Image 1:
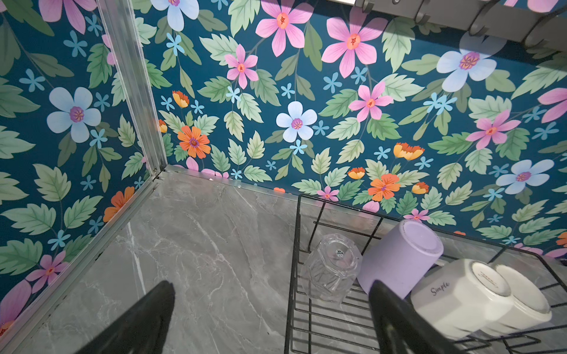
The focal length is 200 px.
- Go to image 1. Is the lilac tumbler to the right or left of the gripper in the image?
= right
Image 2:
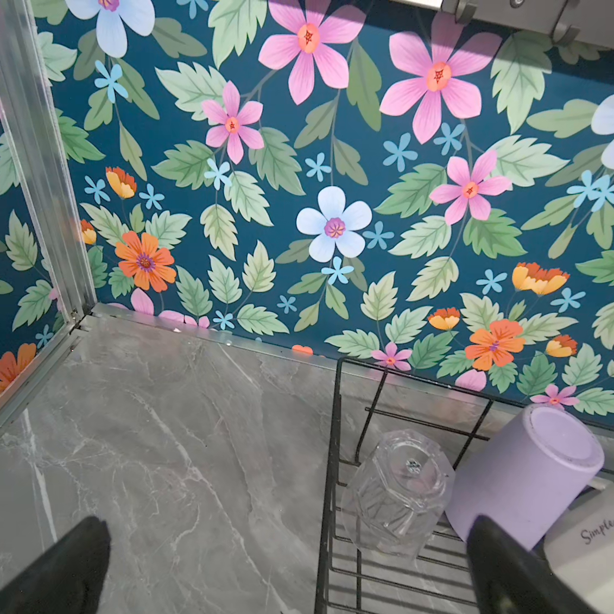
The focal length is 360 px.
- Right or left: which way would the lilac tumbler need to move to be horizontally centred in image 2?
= left
